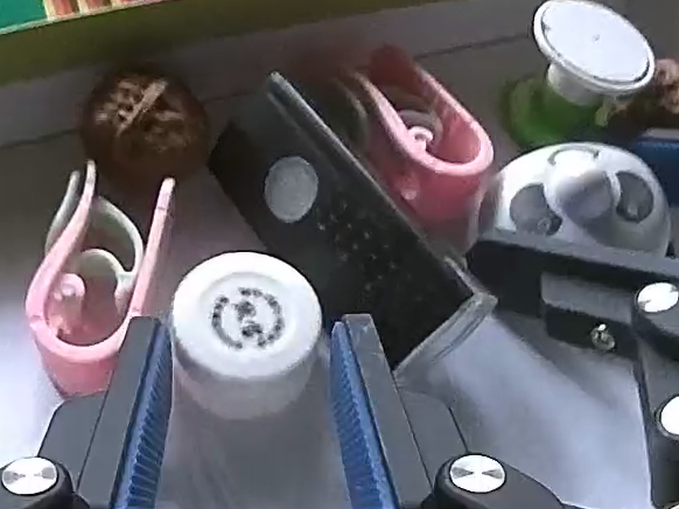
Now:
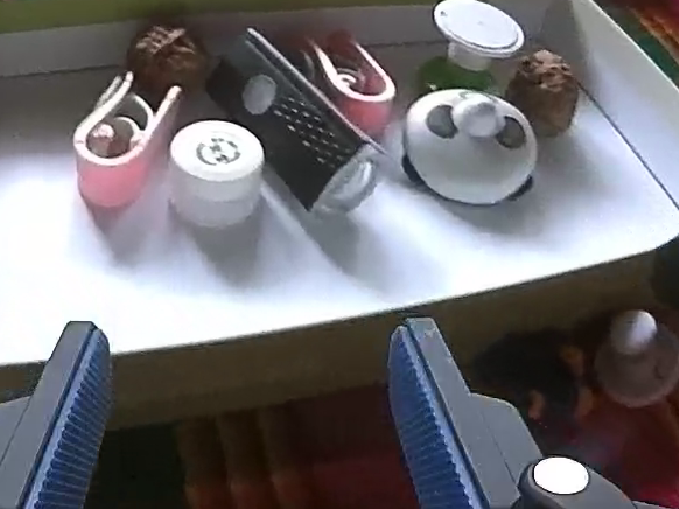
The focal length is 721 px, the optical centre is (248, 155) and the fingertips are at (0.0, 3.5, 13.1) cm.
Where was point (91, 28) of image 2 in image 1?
[27, 86]
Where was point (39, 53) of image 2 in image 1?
out of view
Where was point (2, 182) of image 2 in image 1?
out of view
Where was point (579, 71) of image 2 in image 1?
out of view
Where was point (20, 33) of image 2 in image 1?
out of view
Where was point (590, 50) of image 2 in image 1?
out of view
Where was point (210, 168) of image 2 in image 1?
[241, 355]
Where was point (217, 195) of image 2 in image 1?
[254, 389]
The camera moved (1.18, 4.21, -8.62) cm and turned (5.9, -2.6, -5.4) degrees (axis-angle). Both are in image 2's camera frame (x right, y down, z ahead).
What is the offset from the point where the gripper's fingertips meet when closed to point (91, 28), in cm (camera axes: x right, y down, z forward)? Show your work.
Same point in image 1: (27, 86)
Lens distortion: small
With the camera's turn undone = (27, 86) rotated by (-5.9, 2.6, 5.4) degrees = (67, 142)
Disparity in y = 142 - 28 = 114 px
Pixels from centre = 142 - 155 = -13 px
Depth = (focal length · move down - pixels from centre · move ahead) / disparity = (721 · 4.21 - (-13) · (-8.62)) / 114 = (3035.41 - 112.06) / 114 = 2923.35 / 114 = 25.6 cm
Right of the camera ≈ -5.8 cm
Down from the camera ≈ -4.6 cm
Offset = (right, down, depth) - fingertips = (-5.8, -4.6, 25.6) - (0.0, 3.5, 13.1) = (-5.8, -8.1, 12.5) cm
Between the fingers? no
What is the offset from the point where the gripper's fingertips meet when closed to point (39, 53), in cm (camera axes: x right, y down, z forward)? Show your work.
Same point in image 1: out of view, so can't triangulate
Depth by eye ≈ 25.1 cm
Right of the camera ≈ -7.6 cm
Down from the camera ≈ -3.7 cm
Offset = (right, down, depth) - fingertips = (-7.6, -3.7, 25.1) - (0.0, 3.5, 13.1) = (-7.6, -7.2, 12.0) cm
Between the fingers? no
